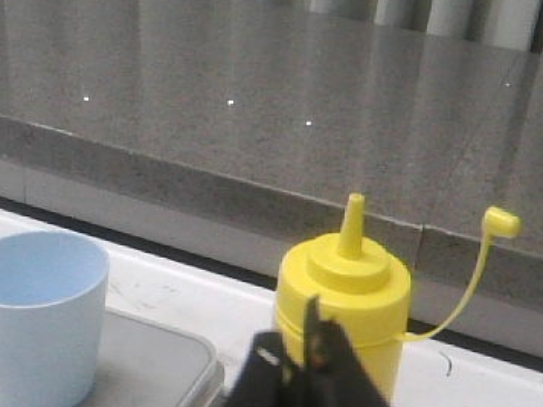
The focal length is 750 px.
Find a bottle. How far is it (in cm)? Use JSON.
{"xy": [360, 282], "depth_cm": 33.1}
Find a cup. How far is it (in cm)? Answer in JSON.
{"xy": [35, 285], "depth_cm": 42.1}
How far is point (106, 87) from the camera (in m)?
0.747
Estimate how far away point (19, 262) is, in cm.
42.1
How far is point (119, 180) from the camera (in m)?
0.633
